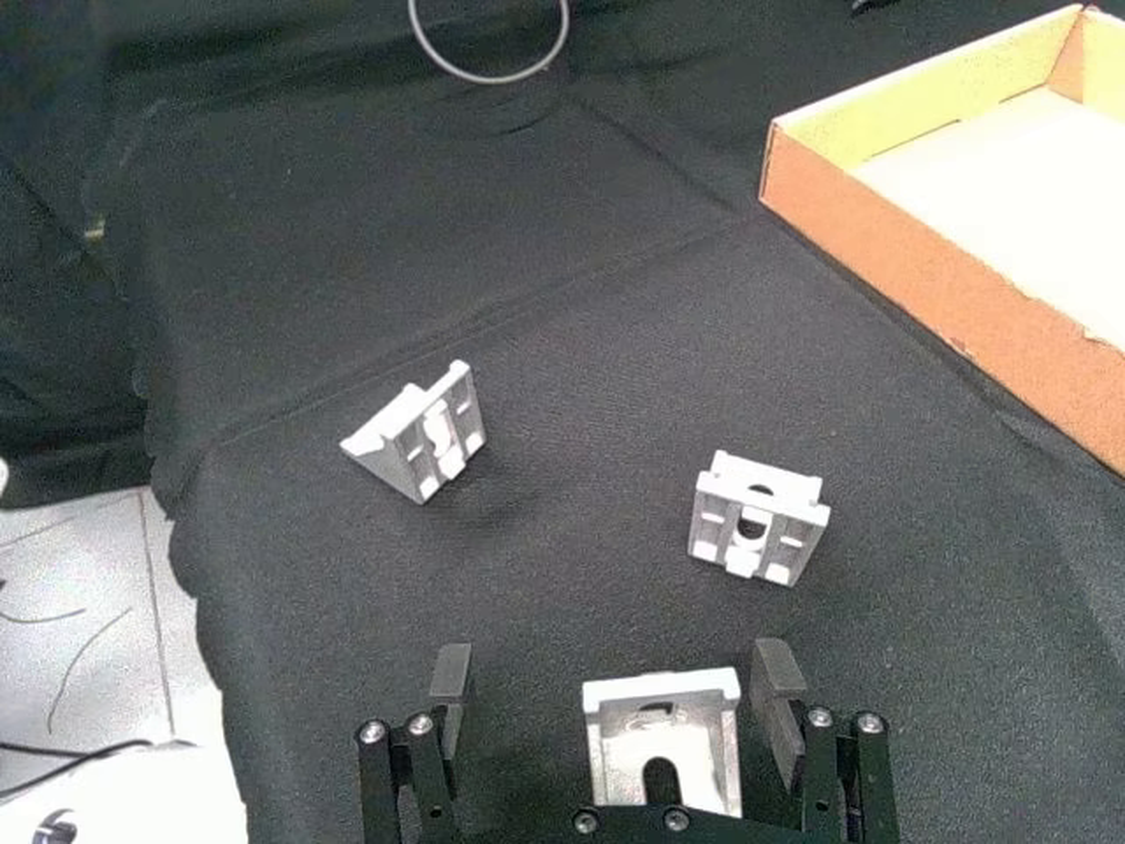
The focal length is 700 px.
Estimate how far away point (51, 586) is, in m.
1.083
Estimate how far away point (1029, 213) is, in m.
0.314
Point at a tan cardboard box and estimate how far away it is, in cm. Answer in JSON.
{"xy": [958, 176], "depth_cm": 33.3}
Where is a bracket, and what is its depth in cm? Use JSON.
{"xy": [419, 440], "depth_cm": 21.2}
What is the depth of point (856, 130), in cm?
32.5
